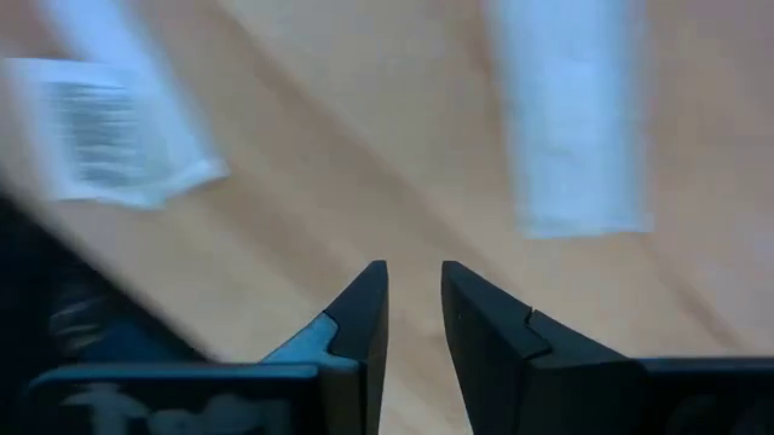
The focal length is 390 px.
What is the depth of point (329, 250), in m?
0.15
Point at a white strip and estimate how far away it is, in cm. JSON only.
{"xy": [569, 121], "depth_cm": 11.7}
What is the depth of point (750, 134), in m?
0.11
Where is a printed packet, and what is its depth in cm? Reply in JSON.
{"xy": [115, 133], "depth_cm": 15.3}
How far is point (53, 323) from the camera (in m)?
0.20
